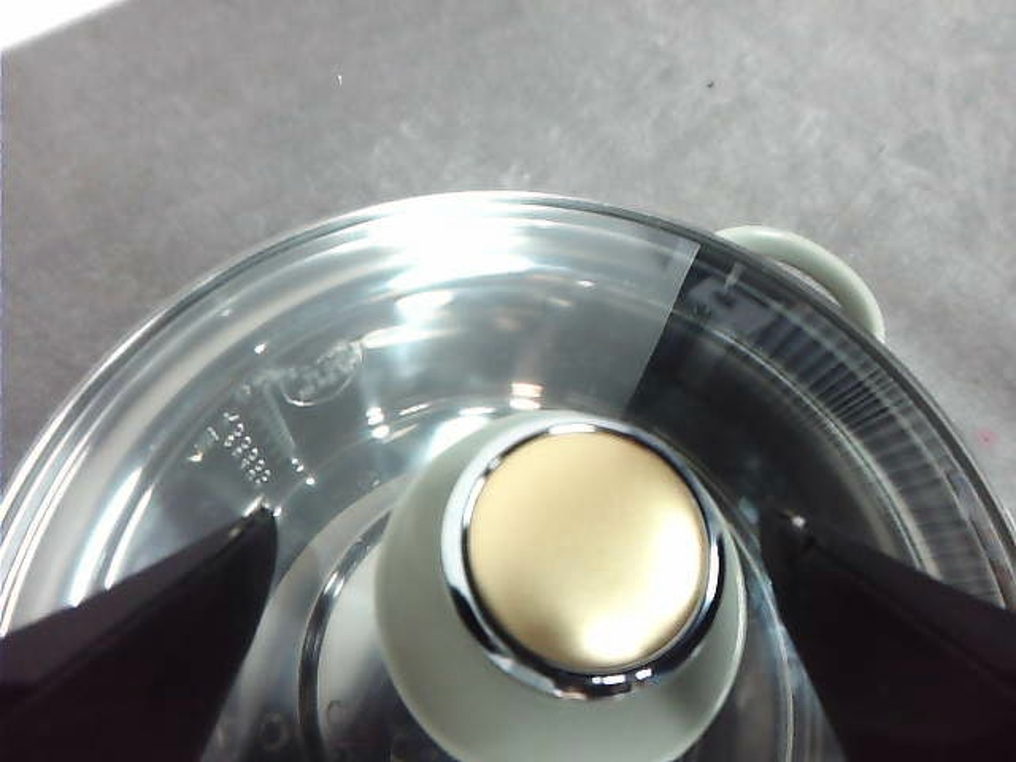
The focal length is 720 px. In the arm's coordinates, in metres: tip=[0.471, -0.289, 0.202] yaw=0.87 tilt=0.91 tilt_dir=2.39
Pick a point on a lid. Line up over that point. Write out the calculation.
Lid: pixel (294, 389)
Going straight down, the gripper lands at: (519, 527)
Offset right in the picture ≈ -0.062 m
Offset up in the picture ≈ 0.061 m
Picture right, in the arm's axes = (cos(yaw), sin(yaw)) = (cos(0.87), sin(0.87)) = (0.645, 0.764)
Picture up, in the arm's axes = (-sin(yaw), cos(yaw)) = (-0.764, 0.645)
Move = offset right × picture right + offset up × picture up = -0.062 × (0.645, 0.764) + 0.061 × (-0.764, 0.645) = (-0.087, -0.008) m
Target = tip + move = (0.471, -0.289) + (-0.087, -0.008) = (0.384, -0.297) m
Length of the move = √((-0.087)² + (-0.008)²) = 0.087 m
Lined up before the move (within 0.02 m)? 0.087 ≥ 0.02, so no
